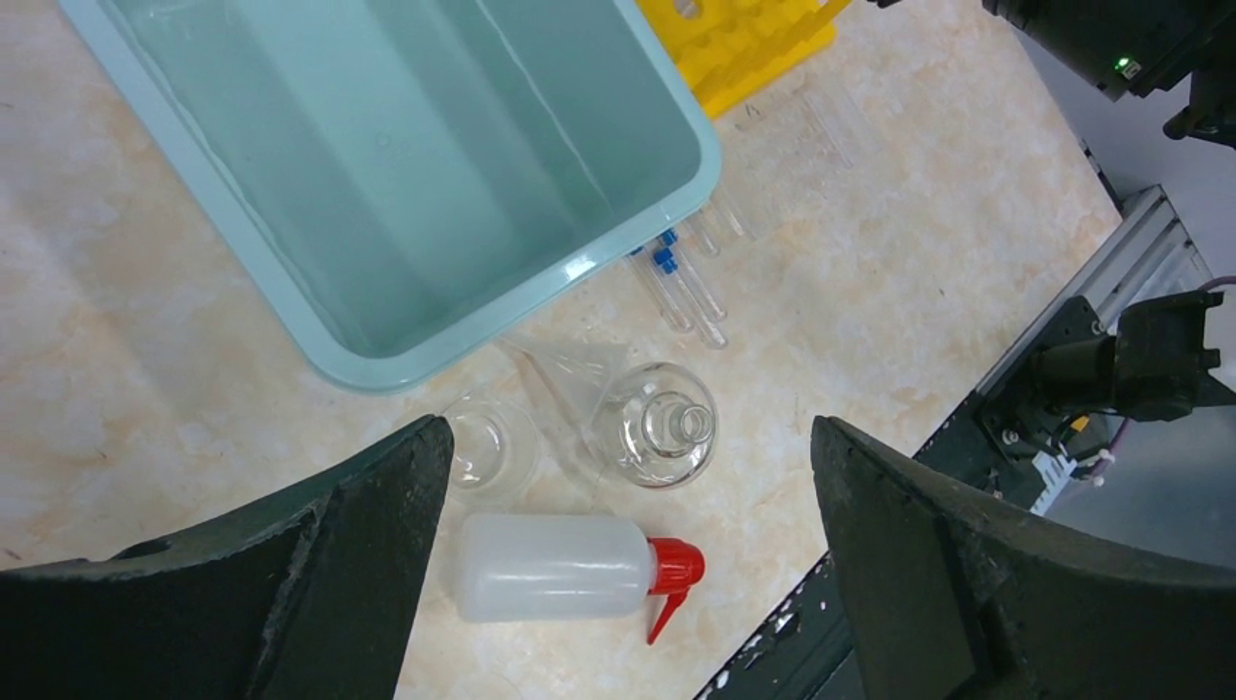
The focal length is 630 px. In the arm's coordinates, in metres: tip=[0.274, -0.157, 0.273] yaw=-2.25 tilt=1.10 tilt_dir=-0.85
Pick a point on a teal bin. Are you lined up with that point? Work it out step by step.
Teal bin: pixel (430, 152)
Going straight down, the gripper lands at: (490, 458)
Gap right in the picture ≈ -0.048 m
Gap up in the picture ≈ 0.192 m
Picture right, in the arm's axes = (cos(yaw), sin(yaw)) = (cos(-2.25), sin(-2.25)) = (-0.628, -0.778)
Picture up, in the arm's axes = (-sin(yaw), cos(yaw)) = (0.778, -0.628)
Move = gap right × picture right + gap up × picture up = -0.048 × (-0.628, -0.778) + 0.192 × (0.778, -0.628) = (0.180, -0.083) m
Goal = tip + move = (0.274, -0.157) + (0.180, -0.083) = (0.454, -0.240) m
Distance to move = √(0.180² + (-0.083)²) = 0.198 m
Lined up (within 0.02 m)? 0.198 ≥ 0.02, so no
